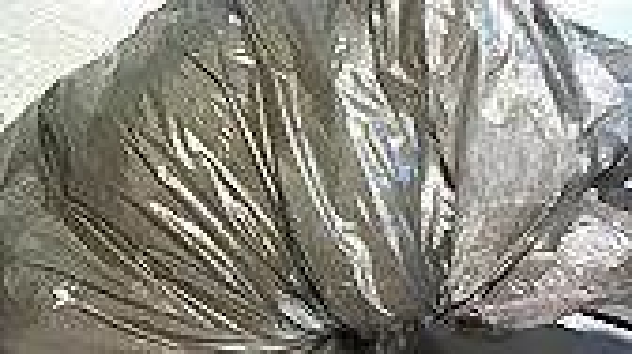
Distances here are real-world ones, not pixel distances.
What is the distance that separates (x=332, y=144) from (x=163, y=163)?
0.202 feet

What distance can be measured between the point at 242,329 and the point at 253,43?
4.11 inches

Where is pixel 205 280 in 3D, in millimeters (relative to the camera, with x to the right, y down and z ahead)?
(-39, 37, 121)

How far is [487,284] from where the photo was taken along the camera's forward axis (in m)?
0.122

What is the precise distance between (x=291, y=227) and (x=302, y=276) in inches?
0.71

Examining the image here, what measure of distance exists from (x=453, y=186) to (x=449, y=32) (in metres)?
0.055

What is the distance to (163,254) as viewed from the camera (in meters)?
0.122

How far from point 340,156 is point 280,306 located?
0.058m

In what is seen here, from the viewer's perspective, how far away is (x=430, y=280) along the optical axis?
11.9 cm

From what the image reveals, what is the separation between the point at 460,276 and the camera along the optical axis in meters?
0.121

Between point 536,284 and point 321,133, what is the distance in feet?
0.312

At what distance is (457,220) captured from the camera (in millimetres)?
119

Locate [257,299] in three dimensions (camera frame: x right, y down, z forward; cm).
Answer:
(-2.1, 4.4, 12.2)

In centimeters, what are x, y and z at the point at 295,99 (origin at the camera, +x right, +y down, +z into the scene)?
(-0.7, -2.7, 12.1)

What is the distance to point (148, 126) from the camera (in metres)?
0.127

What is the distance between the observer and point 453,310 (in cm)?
12.3

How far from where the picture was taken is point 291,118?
0.120 metres

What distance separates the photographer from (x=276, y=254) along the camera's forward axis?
0.397ft
